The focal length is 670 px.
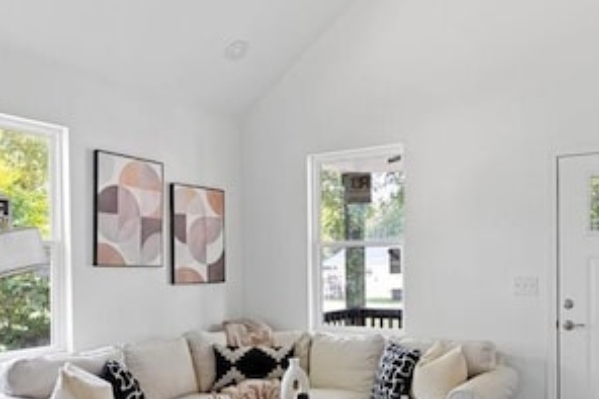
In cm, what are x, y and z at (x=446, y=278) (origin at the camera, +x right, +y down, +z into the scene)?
(105, 57, 473)

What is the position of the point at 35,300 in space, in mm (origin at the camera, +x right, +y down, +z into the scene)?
(-1649, 643, 4202)

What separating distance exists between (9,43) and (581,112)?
3519mm

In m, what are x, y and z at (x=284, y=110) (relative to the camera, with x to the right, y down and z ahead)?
(-0.12, -0.72, 5.66)

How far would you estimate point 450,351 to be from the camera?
13.6 ft

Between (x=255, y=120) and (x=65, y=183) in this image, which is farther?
(x=255, y=120)

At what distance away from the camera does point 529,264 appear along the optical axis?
174 inches

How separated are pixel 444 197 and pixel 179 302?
214 cm

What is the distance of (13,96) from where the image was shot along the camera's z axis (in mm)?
4094

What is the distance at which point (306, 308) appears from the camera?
17.8ft

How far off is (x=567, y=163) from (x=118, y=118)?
9.97 ft

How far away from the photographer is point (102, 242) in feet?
14.9

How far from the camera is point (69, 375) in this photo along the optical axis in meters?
3.48

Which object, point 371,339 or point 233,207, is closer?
point 371,339

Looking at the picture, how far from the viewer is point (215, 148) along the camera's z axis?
221 inches

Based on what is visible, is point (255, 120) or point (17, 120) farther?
point (255, 120)

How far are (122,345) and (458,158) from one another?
266 cm

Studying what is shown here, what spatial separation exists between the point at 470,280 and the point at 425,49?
169 cm

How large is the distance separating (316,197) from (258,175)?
0.59 metres

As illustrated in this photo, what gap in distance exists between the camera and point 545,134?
4.45 meters

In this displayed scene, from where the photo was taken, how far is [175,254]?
5.11 m
